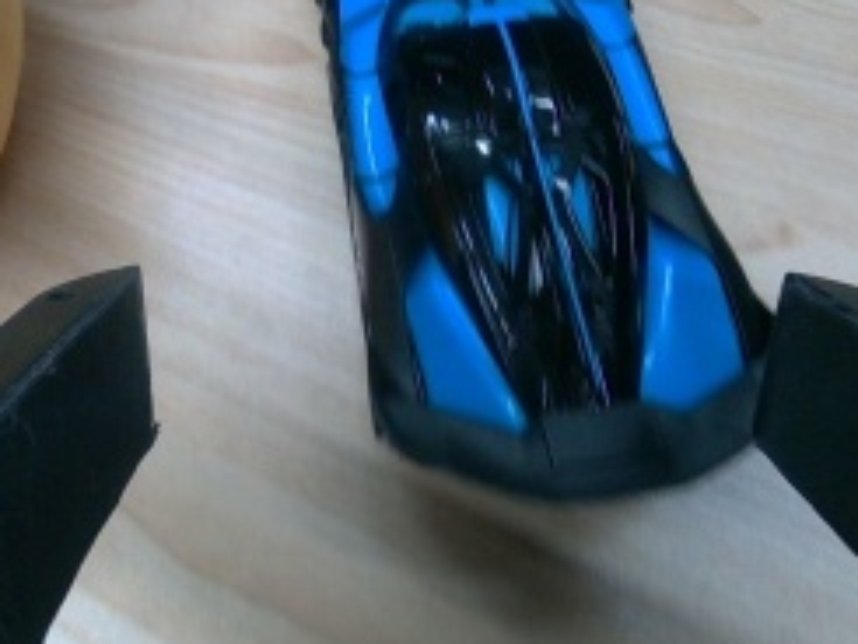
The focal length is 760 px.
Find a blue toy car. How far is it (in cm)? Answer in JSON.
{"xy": [565, 320], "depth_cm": 12.2}
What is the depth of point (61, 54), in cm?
18.9
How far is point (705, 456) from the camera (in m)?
0.112
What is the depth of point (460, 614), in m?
0.130
